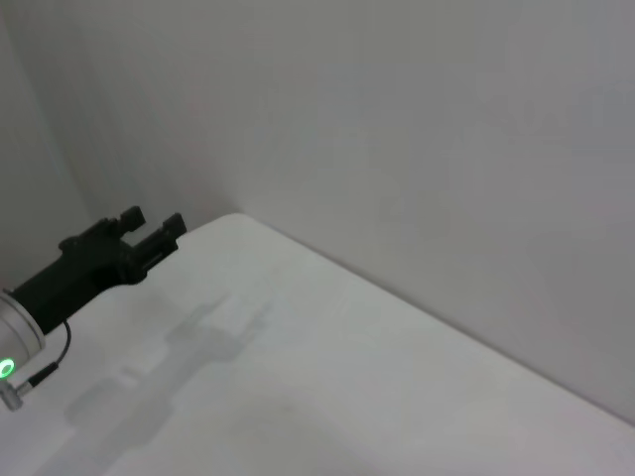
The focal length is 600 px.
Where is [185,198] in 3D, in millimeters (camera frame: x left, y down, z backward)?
(222, -65, -958)

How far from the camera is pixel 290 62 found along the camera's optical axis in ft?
1.88

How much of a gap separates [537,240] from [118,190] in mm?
968

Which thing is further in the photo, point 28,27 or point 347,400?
point 28,27

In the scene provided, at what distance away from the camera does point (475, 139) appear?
43.8cm

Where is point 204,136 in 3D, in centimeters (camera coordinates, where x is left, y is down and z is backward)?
(15.7, -13.6, -79.0)

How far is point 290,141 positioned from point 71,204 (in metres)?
1.05

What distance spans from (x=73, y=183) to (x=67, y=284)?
109.9 centimetres

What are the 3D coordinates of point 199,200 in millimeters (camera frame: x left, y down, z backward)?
(189, -59, -915)

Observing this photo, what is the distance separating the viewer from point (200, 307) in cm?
65.5

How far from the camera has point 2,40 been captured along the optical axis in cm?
128.1

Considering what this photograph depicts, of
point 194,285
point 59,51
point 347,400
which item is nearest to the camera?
point 347,400

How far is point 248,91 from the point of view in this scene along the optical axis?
655 mm

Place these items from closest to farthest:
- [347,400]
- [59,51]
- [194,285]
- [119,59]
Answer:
[347,400] → [194,285] → [119,59] → [59,51]

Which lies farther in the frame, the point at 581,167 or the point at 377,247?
the point at 377,247

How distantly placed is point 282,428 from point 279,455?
0.03m

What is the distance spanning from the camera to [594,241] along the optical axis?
1.294 ft

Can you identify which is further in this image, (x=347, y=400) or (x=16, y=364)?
(x=347, y=400)

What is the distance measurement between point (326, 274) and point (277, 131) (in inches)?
6.56

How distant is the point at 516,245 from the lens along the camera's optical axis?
448 mm

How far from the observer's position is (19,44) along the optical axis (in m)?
1.25

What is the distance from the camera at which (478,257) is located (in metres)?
0.49

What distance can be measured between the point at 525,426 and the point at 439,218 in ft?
0.58
